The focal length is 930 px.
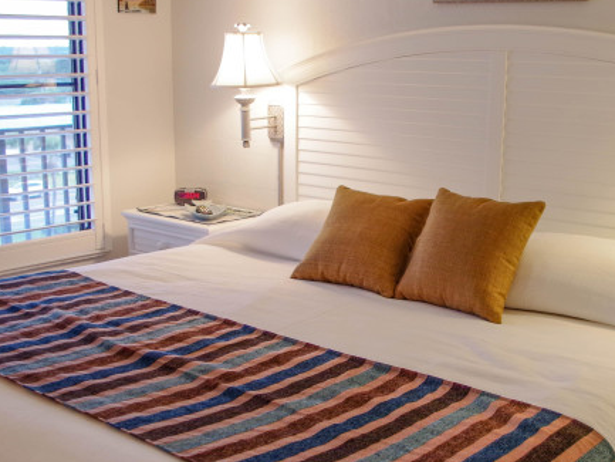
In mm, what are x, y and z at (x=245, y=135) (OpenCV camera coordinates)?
(-260, -397, 3941)

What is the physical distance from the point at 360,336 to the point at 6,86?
2096 millimetres

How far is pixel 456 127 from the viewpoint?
3.45m

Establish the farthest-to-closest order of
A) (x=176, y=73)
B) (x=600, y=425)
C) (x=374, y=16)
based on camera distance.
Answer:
1. (x=176, y=73)
2. (x=374, y=16)
3. (x=600, y=425)

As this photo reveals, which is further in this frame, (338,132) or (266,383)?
(338,132)

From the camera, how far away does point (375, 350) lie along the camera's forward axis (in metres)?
2.46

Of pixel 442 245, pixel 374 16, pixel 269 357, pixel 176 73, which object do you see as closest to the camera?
pixel 269 357

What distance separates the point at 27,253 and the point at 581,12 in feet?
8.05

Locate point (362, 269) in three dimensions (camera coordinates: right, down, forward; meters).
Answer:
(0.18, 0.12, 3.01)

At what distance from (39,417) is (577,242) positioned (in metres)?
1.68

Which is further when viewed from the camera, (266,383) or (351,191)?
(351,191)

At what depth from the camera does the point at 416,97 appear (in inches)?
140

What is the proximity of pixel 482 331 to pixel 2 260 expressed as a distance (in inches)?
88.0

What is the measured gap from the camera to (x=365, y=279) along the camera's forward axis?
9.82 ft

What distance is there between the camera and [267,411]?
207 centimetres

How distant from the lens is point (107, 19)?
4.22 meters

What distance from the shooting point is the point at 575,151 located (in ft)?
10.4

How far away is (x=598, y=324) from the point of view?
2674mm

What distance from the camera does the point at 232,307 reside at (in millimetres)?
2851

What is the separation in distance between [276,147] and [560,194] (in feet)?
4.47

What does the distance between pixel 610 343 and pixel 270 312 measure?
985mm

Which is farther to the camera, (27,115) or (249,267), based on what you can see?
(27,115)

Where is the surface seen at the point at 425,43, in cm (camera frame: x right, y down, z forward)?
(44, -70, 350)
